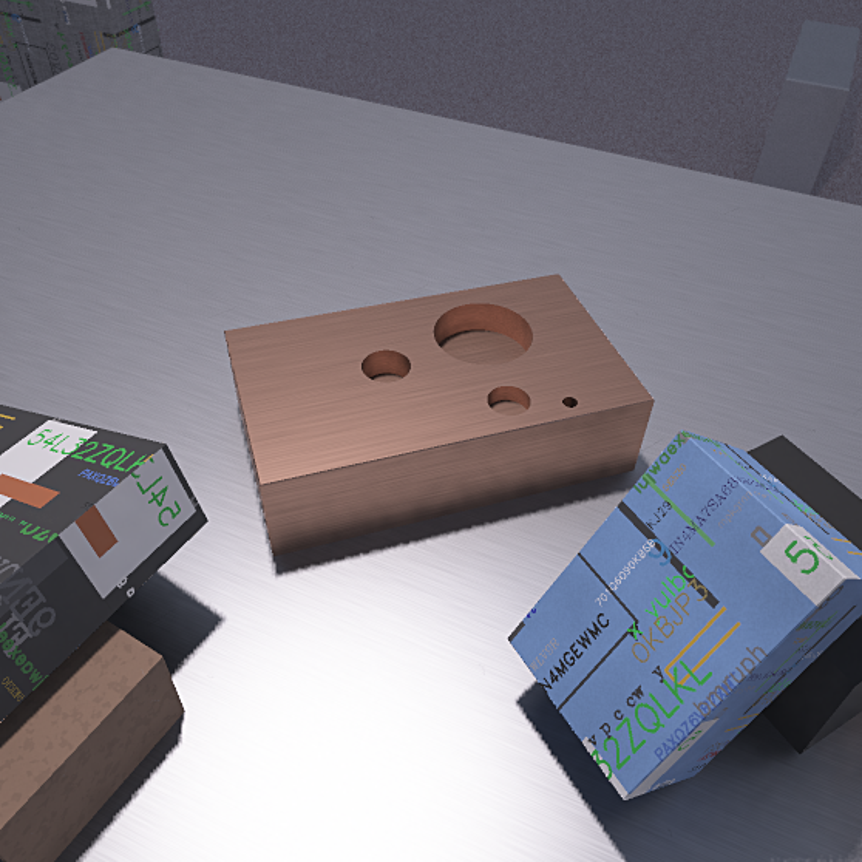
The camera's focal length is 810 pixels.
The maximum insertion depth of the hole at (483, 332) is 1.6 centimeters.
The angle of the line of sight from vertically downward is 45°.
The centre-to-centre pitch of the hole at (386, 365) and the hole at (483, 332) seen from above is 5.1 centimeters.
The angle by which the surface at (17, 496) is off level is 18°.
